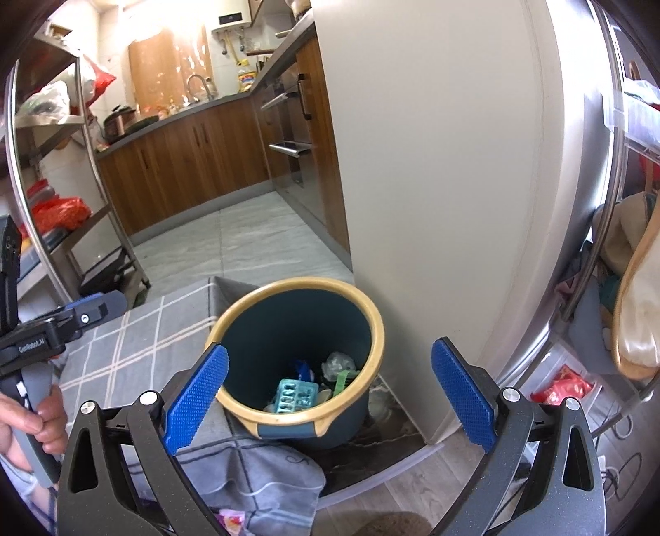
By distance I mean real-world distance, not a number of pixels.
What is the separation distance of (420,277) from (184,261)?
1230 millimetres

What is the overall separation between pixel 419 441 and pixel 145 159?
6.551 feet

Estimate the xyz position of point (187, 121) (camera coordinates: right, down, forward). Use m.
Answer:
(-0.953, -1.000, 1.266)

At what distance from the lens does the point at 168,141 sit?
1.274 m

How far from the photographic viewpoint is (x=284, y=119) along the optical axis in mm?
903

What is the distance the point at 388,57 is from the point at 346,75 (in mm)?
85

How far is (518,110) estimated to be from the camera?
0.311 feet

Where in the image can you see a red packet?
(563, 388)

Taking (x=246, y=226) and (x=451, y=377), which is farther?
(x=246, y=226)

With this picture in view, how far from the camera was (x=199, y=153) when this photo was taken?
1.420 metres

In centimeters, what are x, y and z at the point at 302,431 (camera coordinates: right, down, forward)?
(-2.9, 16.7, 22.8)

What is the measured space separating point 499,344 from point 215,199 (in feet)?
6.060

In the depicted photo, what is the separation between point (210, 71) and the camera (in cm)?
146.1

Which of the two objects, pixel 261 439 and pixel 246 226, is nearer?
pixel 261 439

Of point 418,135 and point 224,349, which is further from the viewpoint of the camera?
point 418,135

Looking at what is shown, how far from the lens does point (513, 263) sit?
0.146 m

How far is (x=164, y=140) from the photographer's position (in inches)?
49.53

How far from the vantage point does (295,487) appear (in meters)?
0.292
